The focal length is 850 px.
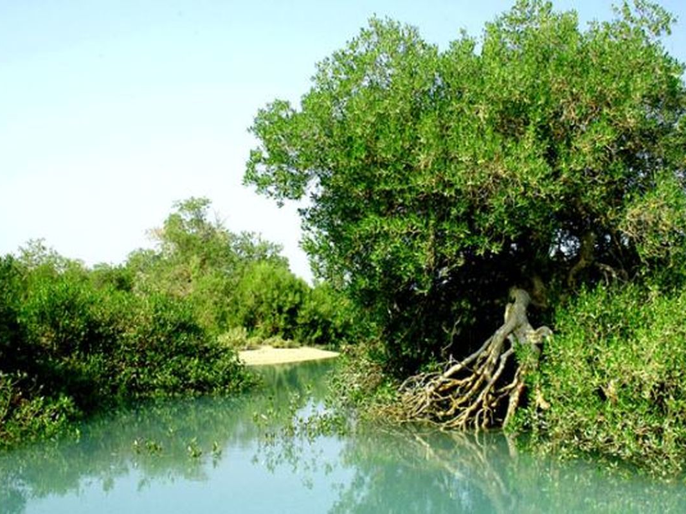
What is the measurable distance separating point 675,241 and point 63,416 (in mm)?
11322

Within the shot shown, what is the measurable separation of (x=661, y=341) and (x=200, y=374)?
14.4m

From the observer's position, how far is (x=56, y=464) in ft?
44.2

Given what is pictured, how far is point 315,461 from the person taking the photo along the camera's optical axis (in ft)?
44.2

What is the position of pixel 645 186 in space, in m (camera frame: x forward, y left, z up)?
(14.83, -5.24, 1.23)

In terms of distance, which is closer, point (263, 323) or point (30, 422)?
point (30, 422)

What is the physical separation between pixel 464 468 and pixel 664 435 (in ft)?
9.84

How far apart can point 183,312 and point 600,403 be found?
14.0m

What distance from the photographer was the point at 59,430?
52.4 feet

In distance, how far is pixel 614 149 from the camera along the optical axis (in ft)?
47.1

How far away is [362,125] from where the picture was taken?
14.2 metres

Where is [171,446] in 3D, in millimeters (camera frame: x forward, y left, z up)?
(15162, 3071, -3386)

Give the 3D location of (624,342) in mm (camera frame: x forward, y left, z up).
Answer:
(12920, -4259, -1298)

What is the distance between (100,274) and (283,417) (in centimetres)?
3397

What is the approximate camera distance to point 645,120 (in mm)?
14652

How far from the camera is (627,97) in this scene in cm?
1419

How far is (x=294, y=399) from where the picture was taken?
20751 millimetres

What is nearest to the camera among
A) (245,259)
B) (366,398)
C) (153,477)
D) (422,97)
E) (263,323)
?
(153,477)

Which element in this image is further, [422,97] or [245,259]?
[245,259]

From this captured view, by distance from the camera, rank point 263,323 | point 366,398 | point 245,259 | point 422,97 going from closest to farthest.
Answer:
1. point 422,97
2. point 366,398
3. point 263,323
4. point 245,259

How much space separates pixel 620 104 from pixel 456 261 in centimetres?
377

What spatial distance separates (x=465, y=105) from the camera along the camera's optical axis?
1427 centimetres

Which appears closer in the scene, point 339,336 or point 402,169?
point 402,169
